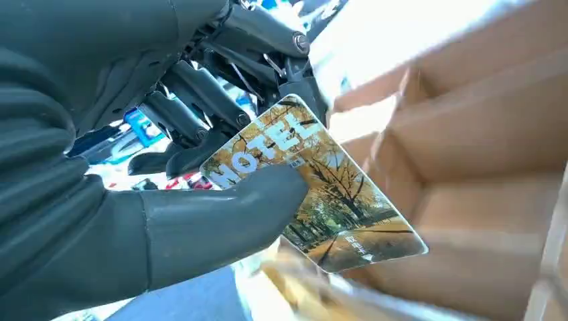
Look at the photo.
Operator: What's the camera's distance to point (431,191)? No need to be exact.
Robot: 18 cm
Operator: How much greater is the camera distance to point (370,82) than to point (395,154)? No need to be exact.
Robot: 5 cm
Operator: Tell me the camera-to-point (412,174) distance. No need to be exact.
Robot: 19 cm
